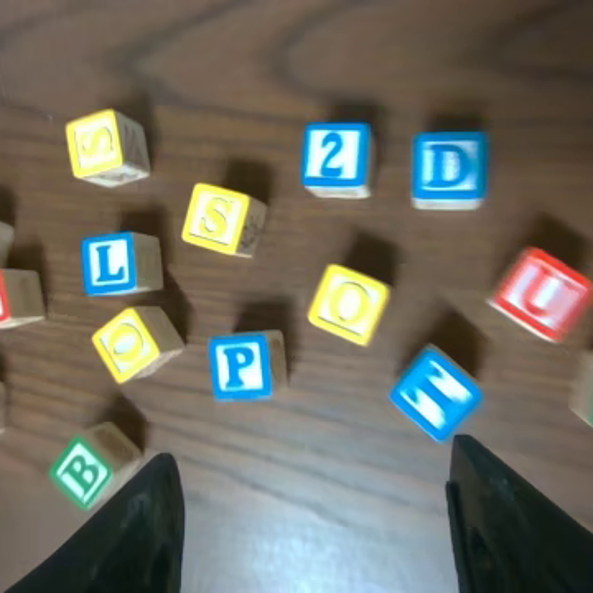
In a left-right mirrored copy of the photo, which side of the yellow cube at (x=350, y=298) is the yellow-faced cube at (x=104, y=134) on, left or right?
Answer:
right
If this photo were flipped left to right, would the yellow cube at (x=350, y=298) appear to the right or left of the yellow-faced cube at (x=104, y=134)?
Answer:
left
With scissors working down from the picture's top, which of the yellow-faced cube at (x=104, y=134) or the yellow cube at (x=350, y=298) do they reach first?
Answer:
the yellow-faced cube
